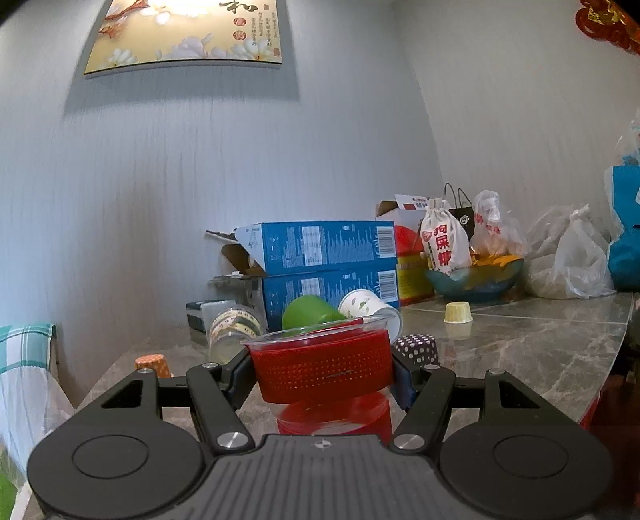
At which pixel can you see the marble table, and how far away, in cm?
=> (519, 360), 23.1 cm
How much distance separates the camera from the small yellow cup (cm)?
=> 42.2 cm
